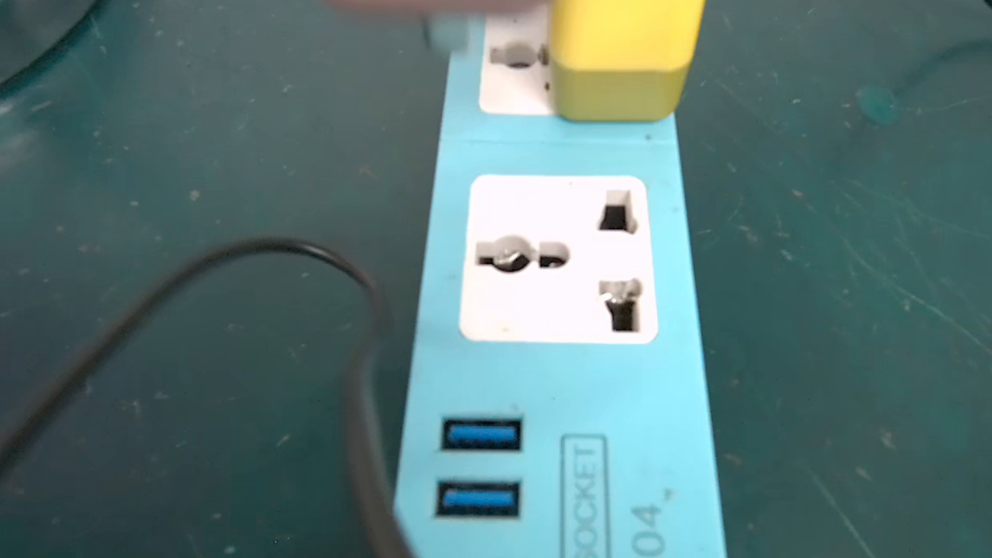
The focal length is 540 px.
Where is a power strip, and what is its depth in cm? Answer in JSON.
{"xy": [557, 500], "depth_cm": 7.6}
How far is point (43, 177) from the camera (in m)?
0.126
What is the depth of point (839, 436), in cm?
11.2
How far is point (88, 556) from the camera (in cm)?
9.4
